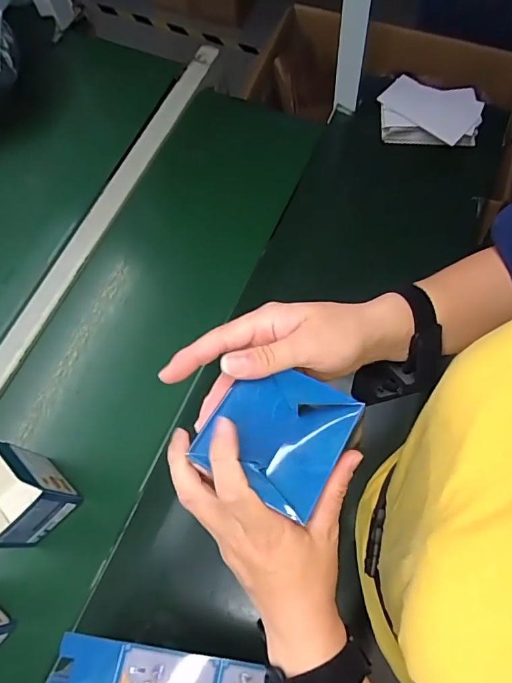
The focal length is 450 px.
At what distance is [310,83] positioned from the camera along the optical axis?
50.15 inches

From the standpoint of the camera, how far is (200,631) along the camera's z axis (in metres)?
0.51

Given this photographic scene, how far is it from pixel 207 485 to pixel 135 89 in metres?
0.96

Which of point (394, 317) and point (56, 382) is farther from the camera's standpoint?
point (56, 382)

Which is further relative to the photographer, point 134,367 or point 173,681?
point 134,367

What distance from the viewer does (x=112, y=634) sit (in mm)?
505

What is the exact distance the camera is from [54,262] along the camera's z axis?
0.76 meters

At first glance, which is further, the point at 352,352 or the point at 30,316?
the point at 30,316

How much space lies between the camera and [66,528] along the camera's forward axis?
1.971 feet

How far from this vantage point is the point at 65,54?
37.32 inches

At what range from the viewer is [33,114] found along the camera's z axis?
940 millimetres

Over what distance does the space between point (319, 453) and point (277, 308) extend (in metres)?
0.10

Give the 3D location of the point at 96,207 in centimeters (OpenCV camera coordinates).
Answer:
(-24.9, -20.8, 78.2)

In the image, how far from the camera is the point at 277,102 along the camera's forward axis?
1301mm

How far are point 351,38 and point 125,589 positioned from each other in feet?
2.73

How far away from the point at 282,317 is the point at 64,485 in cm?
42.4

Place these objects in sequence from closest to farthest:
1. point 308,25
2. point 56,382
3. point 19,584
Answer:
point 19,584 → point 56,382 → point 308,25

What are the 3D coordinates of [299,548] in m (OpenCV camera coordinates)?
(0.027, 0.123, 0.256)

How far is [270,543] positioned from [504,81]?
4.388 feet

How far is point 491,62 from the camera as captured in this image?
3.756 feet

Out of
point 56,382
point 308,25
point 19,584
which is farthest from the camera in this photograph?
point 308,25

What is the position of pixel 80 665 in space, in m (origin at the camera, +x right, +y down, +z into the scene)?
(-0.156, 0.294, 0.402)

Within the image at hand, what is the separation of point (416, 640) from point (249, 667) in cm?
26.2
